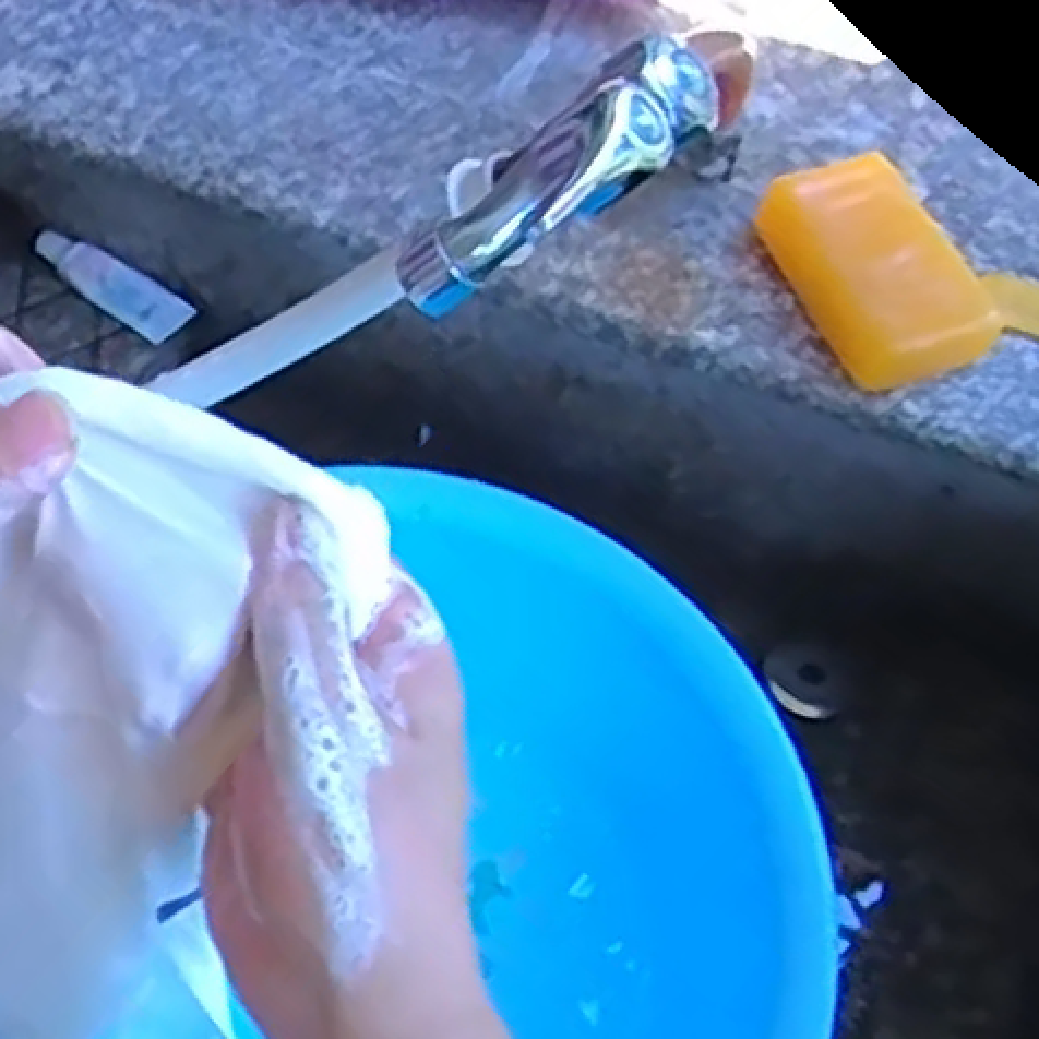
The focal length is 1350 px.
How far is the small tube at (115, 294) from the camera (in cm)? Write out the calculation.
Edge pixels: (37, 234), (180, 328)
True span: about 9.3 cm
Apparent span = sqrt((180 - 37)^2 + (328 - 234)^2) = 171 px
Distance = focal length * true span / apparent span = 1350 * 9.3 / 171 = 73.4 cm
